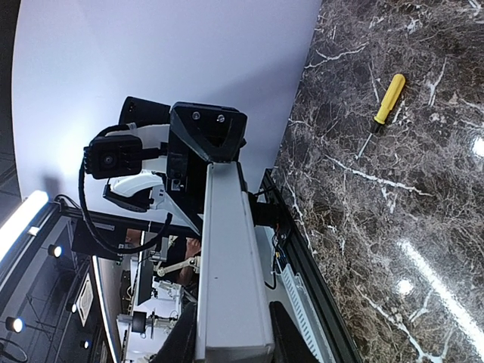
Compute the distance along the gripper's forward axis from the finger tips to the black frame rail at 340,340. Report lengths in millimeters. 139 mm
How does the arm need to move the fingertips, in the gripper frame, to reach the yellow-handled screwdriver at 394,91 (millimeters)? right 231 mm, up 72 mm, forward 278 mm
how much to nudge the hand left or right for the black frame rail at 340,340
Report lengths in millimeters. right 173 mm
in the cam frame, jaws up or down toward the black frame rail at 340,340 down
